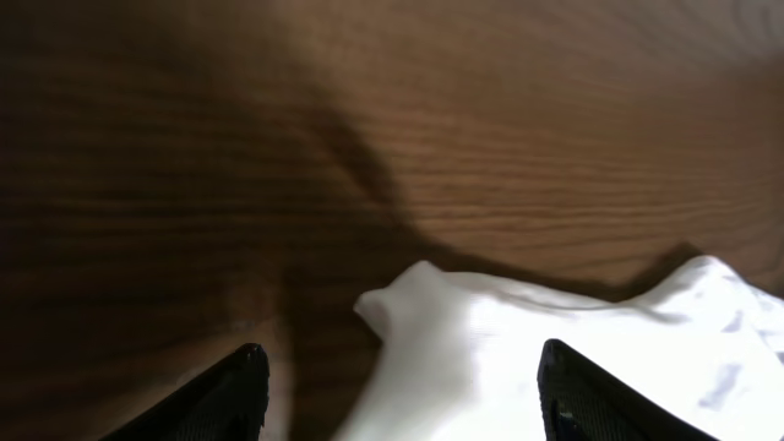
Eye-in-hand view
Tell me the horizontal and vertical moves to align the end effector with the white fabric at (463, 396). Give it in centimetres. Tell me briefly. About 2.7 cm to the right and 5.2 cm down.
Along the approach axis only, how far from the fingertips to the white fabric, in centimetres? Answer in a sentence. That'd be 3.4 cm.
